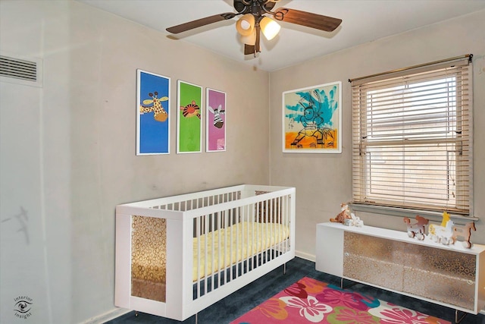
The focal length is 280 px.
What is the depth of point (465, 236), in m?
2.055
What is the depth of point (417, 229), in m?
2.277
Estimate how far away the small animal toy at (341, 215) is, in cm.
272.9
